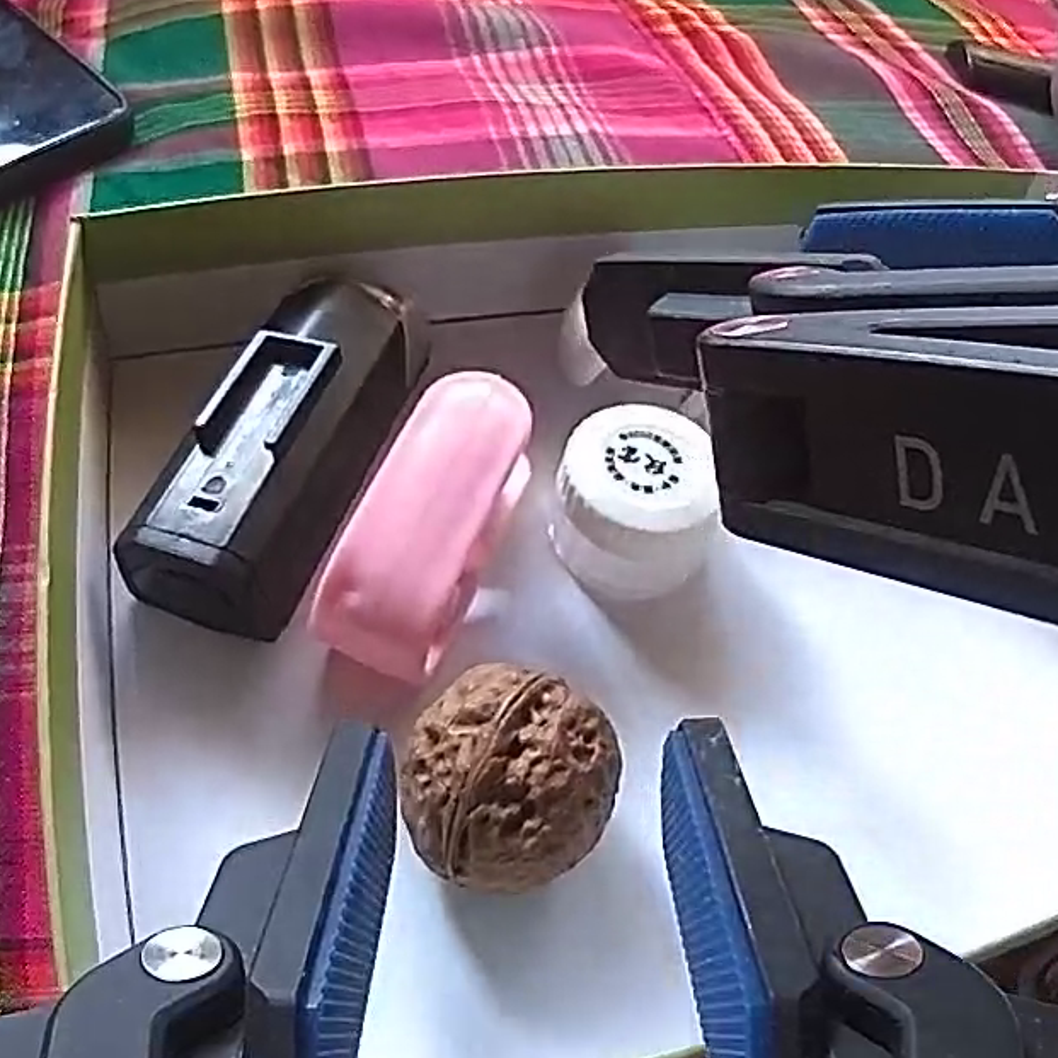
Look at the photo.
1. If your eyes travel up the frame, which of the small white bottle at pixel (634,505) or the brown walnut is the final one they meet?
the small white bottle
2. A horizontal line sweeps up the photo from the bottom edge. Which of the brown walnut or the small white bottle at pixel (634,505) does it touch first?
the brown walnut
